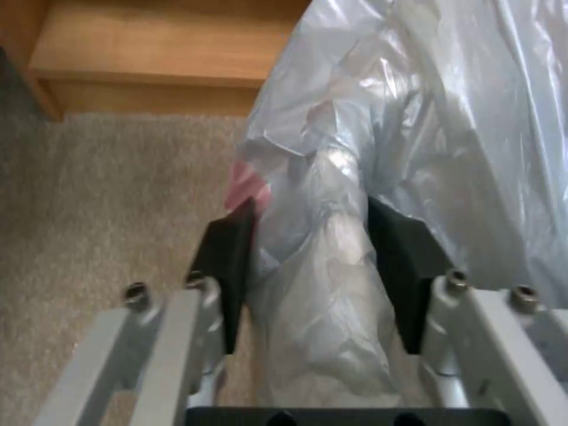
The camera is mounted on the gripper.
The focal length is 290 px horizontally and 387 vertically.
**What depth does the camera see the point at (165,96) at?
a: 38 cm
b: 66 cm
c: 22 cm**
a

**how about the point at (74,88), is it farther than 30 cm from the camera
a: No
b: Yes**
b

**Depth estimate for the point at (36,306), please.
a: 31 cm
b: 16 cm
c: 115 cm
d: 60 cm**
a

